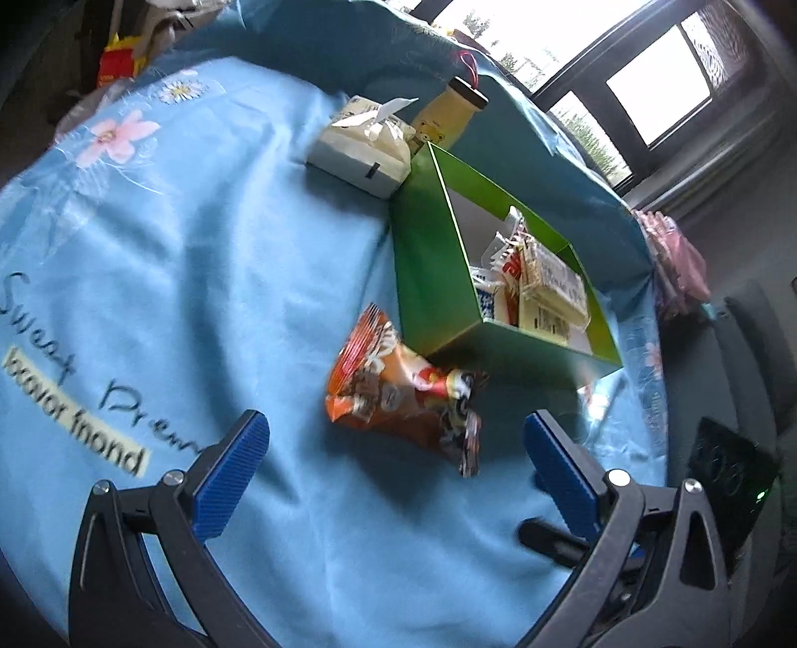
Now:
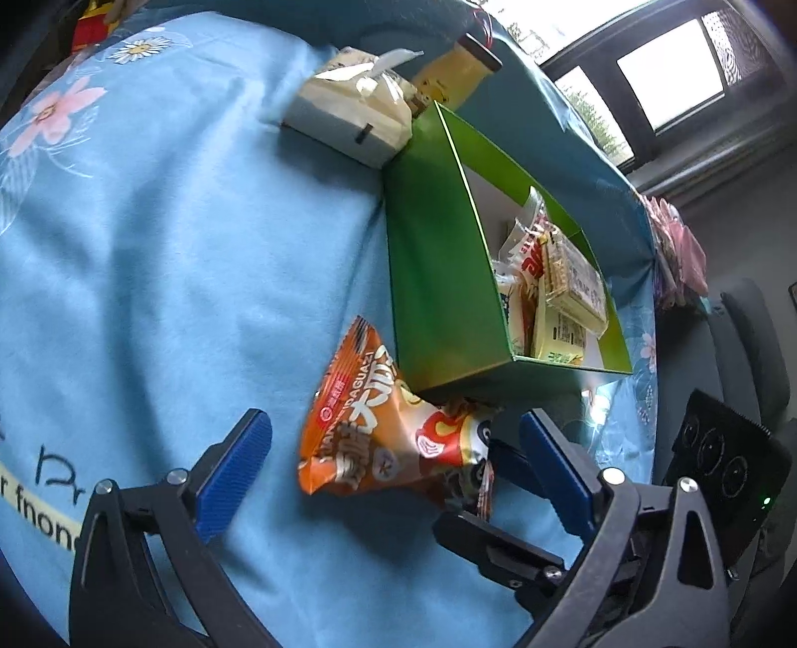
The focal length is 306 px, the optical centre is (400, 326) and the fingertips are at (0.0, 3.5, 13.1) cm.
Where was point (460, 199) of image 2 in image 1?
[446, 216]
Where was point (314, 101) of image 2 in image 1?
[332, 145]
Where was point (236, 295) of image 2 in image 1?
[281, 284]
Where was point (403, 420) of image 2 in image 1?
[403, 364]
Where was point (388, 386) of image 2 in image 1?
[393, 344]
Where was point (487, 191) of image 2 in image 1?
[472, 210]
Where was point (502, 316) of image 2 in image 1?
[476, 297]
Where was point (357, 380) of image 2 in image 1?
[371, 344]
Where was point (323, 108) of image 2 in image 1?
[339, 150]
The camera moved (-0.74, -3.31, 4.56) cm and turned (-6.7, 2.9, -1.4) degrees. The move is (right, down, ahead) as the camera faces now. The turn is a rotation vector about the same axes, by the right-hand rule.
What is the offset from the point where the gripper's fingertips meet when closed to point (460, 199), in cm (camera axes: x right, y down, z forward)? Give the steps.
In image 1: (446, 216)
Lens distortion: small
With the camera's turn undone = (446, 216) rotated by (6.7, -2.9, 1.4) degrees = (435, 176)
Parallax in x = 435 - 460 = -25 px
Pixels from centre = 435 - 400 = 35 px
Depth = (focal length × move right - pixels from centre × move ahead) / parallax = (306 × (-0.74) - 35 × 4.56) / (-25) = (-226.44 - 159.6) / (-25) = -386.04 / (-25) = 15.4 cm
Right of the camera ≈ 3.3 cm
Down from the camera ≈ -6.9 cm
From the fingertips = (right, down, depth) - fingertips = (3.3, -6.9, 15.4) - (0.0, 3.5, 13.1) = (3.3, -10.4, 2.3) cm
Between the fingers? no
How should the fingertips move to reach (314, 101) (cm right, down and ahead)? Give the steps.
In image 1: (332, 145)
Lens distortion: too large to triangulate
Depth by eye ≈ 16.4 cm
Right of the camera ≈ -6.0 cm
Down from the camera ≈ -15.6 cm
From the fingertips = (right, down, depth) - fingertips = (-6.0, -15.6, 16.4) - (0.0, 3.5, 13.1) = (-6.0, -19.1, 3.3) cm
Between the fingers? no
